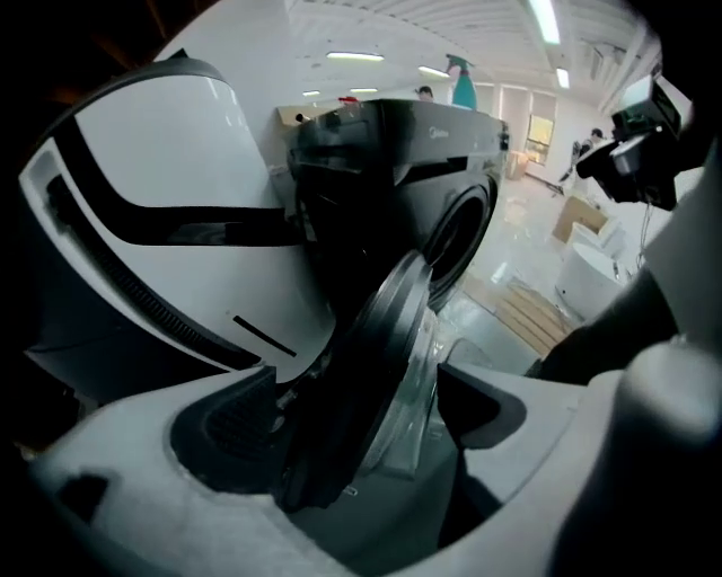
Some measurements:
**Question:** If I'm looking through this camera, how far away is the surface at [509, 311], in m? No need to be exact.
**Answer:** 0.85 meters.

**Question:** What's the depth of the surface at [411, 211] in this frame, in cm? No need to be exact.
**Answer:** 28 centimeters.

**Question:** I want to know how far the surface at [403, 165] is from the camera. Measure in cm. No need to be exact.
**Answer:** 21 centimeters.

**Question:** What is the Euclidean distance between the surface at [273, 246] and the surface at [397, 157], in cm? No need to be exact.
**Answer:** 27 centimeters.

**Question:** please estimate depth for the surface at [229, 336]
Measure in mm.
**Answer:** 282 millimeters.

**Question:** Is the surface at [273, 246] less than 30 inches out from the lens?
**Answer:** Yes.

